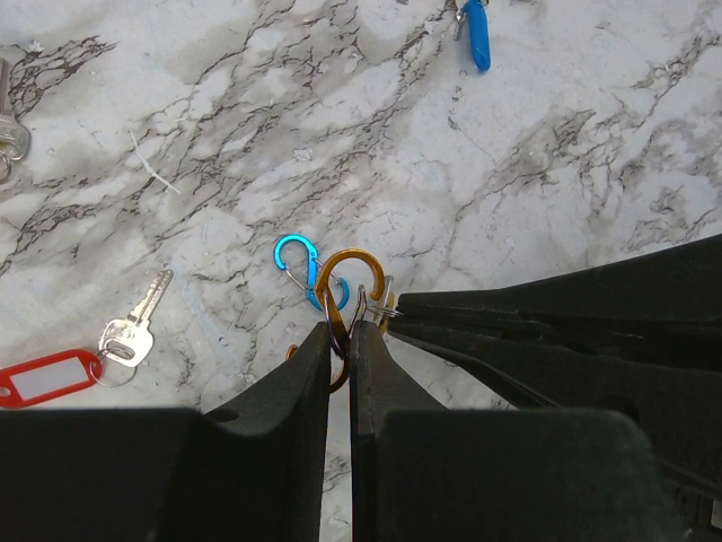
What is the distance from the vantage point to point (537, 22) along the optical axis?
12.01 inches

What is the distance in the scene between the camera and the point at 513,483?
0.099ft

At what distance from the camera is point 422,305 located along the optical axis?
0.143 meters

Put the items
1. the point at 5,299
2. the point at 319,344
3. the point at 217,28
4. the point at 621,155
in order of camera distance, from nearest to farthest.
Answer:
1. the point at 319,344
2. the point at 5,299
3. the point at 217,28
4. the point at 621,155

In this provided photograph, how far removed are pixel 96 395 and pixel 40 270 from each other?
6.9 cm

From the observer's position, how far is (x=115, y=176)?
233mm

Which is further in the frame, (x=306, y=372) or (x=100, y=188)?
(x=100, y=188)

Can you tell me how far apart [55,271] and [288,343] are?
12.4 cm

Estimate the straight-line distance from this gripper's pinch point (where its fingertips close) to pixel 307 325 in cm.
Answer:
10.5

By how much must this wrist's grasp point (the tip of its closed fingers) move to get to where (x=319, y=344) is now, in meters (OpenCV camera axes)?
(-0.005, -0.001, -0.033)

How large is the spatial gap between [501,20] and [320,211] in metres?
0.185

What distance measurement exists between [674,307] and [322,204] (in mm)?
196

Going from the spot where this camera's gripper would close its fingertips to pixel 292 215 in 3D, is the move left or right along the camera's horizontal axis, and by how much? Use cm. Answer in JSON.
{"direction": "left", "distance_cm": 3.4}

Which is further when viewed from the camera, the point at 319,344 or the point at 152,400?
the point at 152,400

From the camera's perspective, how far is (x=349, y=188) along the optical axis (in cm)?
26.3

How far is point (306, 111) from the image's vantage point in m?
0.261

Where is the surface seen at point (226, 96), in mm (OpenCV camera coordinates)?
(-79, -103, 250)

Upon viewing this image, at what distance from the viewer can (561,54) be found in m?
0.307

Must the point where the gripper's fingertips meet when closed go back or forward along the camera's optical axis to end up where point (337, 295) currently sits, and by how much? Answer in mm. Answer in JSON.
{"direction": "forward", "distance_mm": 106}

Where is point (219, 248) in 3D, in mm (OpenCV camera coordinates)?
(-80, -15, 243)

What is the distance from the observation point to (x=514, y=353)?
116mm

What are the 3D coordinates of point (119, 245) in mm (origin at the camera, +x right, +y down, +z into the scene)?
(-129, -17, 231)

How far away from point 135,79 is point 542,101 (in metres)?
0.254

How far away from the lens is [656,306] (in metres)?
0.093

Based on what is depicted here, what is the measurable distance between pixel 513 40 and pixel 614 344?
0.879 feet

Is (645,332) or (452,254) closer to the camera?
(645,332)

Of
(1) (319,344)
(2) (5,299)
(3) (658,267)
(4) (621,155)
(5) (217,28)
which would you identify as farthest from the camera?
(4) (621,155)
